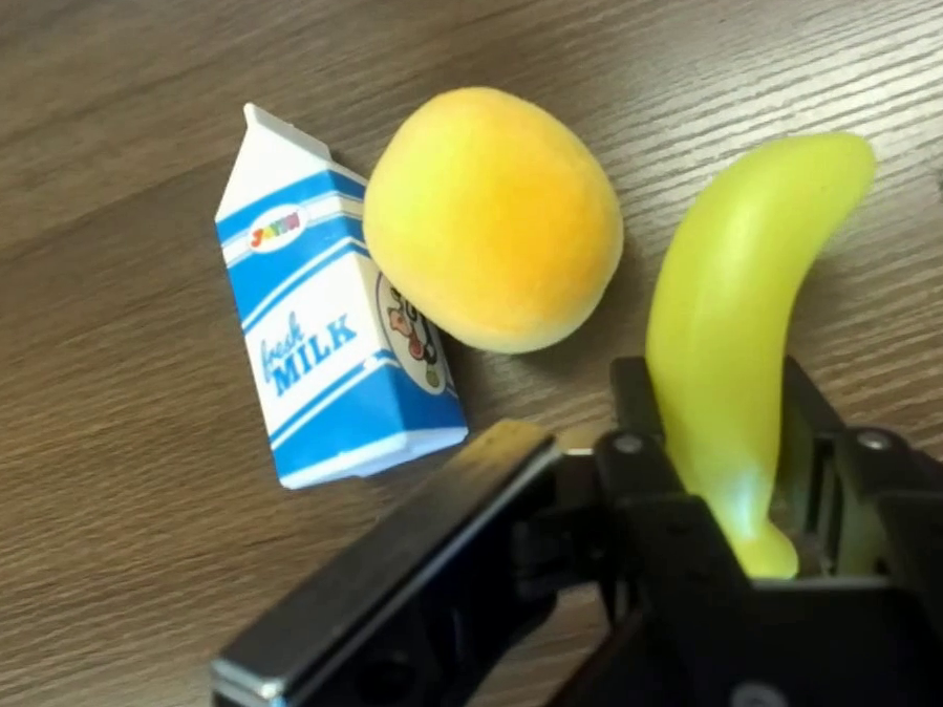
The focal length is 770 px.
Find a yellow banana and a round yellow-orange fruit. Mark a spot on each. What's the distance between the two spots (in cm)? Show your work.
Yellow banana: at (730, 277), depth ≈ 16.0 cm
Round yellow-orange fruit: at (493, 218), depth ≈ 17.4 cm
Gap across the image ≈ 5.3 cm
Depth gap = 17.4 - 16.0 = 1.4 cm
Total distance = sqrt(gap across the image^2 + depth gap^2) = sqrt(5.3^2 + 1.4^2) = 5.5 cm
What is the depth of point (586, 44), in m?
0.239
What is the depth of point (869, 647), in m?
0.086
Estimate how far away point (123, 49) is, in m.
0.280
